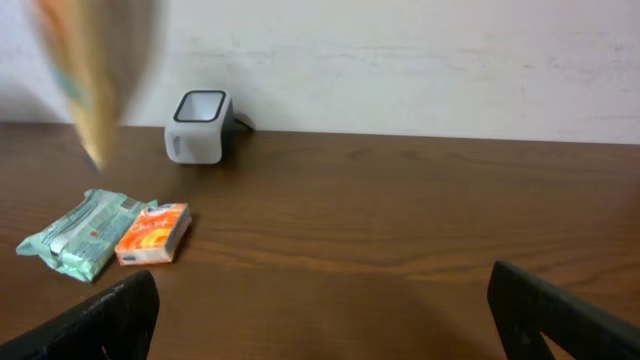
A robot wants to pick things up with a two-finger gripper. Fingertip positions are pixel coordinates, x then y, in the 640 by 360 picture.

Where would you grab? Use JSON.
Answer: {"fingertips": [[116, 263], [198, 222]]}

